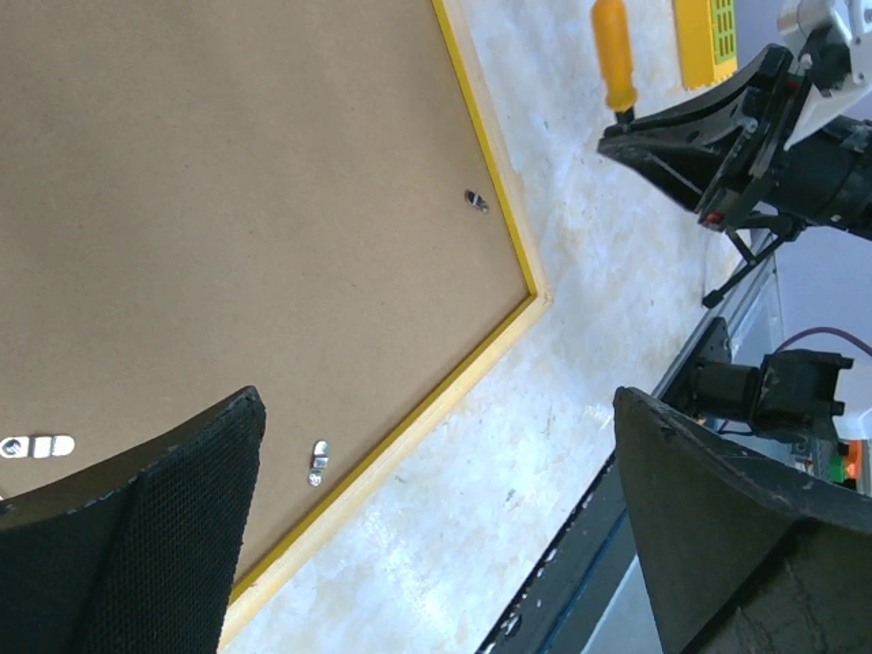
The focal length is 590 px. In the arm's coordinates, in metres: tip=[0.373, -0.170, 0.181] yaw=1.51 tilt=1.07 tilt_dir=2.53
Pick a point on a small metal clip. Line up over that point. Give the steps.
Small metal clip: at (320, 459)
Where the gripper would land: (200, 363)
Error right in the picture: about 0.064 m
Error up in the picture: about -0.055 m
Picture right, in the arm's axes = (cos(yaw), sin(yaw)) = (cos(1.51), sin(1.51)) = (0.061, 0.998)
Picture up, in the arm's axes = (-sin(yaw), cos(yaw)) = (-0.998, 0.061)
Move = error right * picture right + error up * picture up = 0.064 * (0.061, 0.998) + (-0.055) * (-0.998, 0.061) = (0.059, 0.061) m
Target = tip + move = (0.373, -0.170) + (0.059, 0.061) = (0.432, -0.109) m
Length of the move = sqrt(0.059^2 + 0.061^2) = 0.085 m
Lined up before the move (within 0.02 m)? 0.085 >= 0.02, so no
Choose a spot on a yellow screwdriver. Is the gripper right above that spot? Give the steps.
Yellow screwdriver: at (624, 98)
Where the gripper would land: (200, 363)
Error right in the picture: about 0.262 m
Error up in the picture: about 0.167 m
Picture right, in the arm's axes = (cos(yaw), sin(yaw)) = (cos(1.51), sin(1.51)) = (0.061, 0.998)
Picture up, in the arm's axes = (-sin(yaw), cos(yaw)) = (-0.998, 0.061)
Move = error right * picture right + error up * picture up = 0.262 * (0.061, 0.998) + 0.167 * (-0.998, 0.061) = (-0.151, 0.272) m
Target = tip + move = (0.373, -0.170) + (-0.151, 0.272) = (0.222, 0.102) m
Length of the move = sqrt((-0.151)^2 + 0.272^2) = 0.311 m
Lined up (within 0.02 m)? 0.311 >= 0.02, so no
